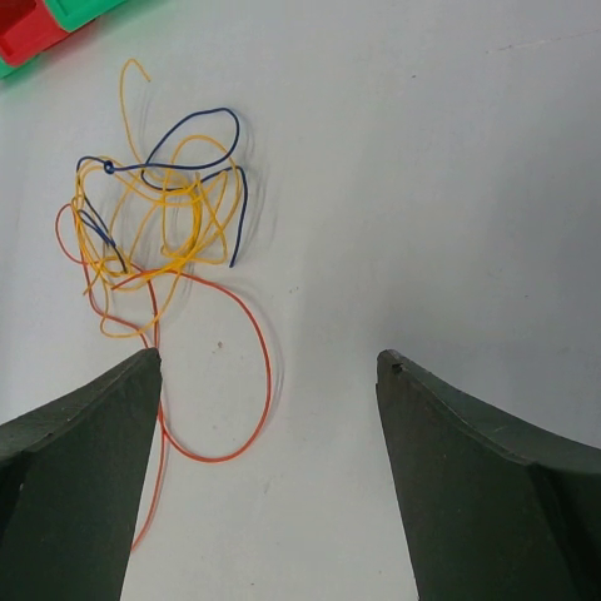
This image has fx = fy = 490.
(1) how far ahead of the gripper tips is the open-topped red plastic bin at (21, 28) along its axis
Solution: approx. 15.1 inches
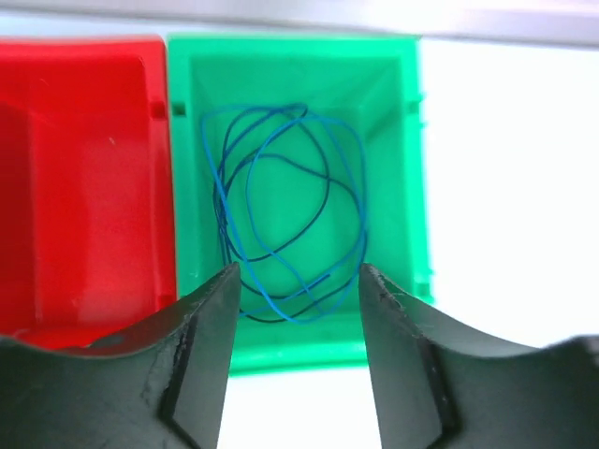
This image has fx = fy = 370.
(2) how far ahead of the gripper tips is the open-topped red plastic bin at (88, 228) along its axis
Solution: approx. 2.8 inches
